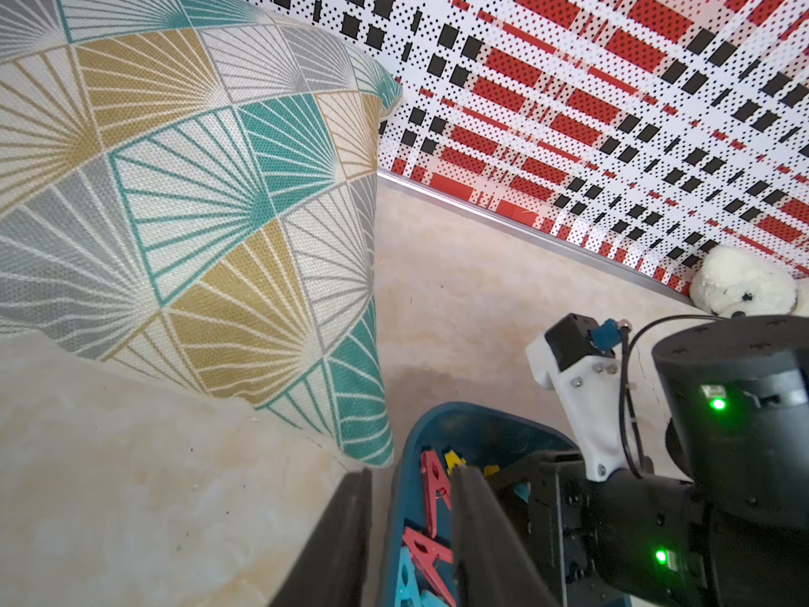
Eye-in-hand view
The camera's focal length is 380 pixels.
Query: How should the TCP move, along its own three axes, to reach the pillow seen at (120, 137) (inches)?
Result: It's 5.6 in to the left, 2.4 in up and 5.3 in forward.
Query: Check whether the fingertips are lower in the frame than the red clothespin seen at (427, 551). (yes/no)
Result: No.
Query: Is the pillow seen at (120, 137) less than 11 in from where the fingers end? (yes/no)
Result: Yes
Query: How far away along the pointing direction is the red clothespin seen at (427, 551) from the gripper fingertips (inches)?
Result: Roughly 3.8 in ahead of the tips.
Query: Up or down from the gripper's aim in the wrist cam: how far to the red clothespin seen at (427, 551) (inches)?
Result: That's 7.9 in down, gripper frame.
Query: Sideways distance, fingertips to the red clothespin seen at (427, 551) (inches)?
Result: About 0.6 in to the right, I think.
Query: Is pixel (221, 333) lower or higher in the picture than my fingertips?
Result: In the picture, pixel (221, 333) appears higher than the fingertips.
